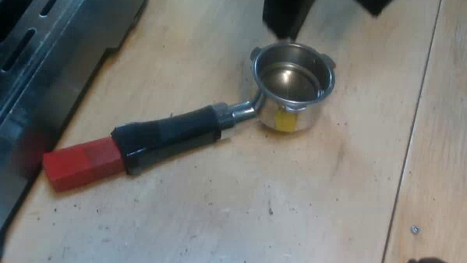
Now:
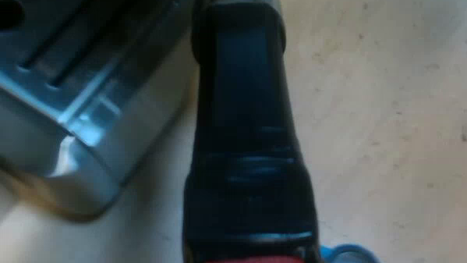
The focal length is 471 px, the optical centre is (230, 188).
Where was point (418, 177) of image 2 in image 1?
[233, 258]
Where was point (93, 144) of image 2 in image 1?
out of view
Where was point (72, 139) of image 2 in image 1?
out of view
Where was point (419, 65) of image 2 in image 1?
[222, 156]
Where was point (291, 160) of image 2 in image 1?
moved
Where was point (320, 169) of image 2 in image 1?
out of view
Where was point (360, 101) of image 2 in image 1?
[174, 201]
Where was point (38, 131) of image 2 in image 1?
out of view
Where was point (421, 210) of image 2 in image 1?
out of view
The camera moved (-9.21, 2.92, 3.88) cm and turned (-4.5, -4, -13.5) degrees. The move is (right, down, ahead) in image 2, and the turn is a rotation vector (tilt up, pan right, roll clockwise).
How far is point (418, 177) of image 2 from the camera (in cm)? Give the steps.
In image 1: (233, 258)
Lens distortion: small
Without the rotation = (233, 258) rotated by (4.5, 4, 13.5) degrees = (253, 224)
Parallax in x = 253 - 418 = -165 px
Pixels from centre = 253 - 230 = 23 px
Depth = (focal length · move right - pixels from centre · move ahead) / parallax = (471 · (-9.21) - 23 · 3.88) / (-165) = (-4337.91 - 89.24) / (-165) = -4427.15 / (-165) = 26.8 cm
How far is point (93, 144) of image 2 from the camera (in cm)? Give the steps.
In image 1: out of view, so can't triangulate
Estimated depth ≈ 20.4 cm
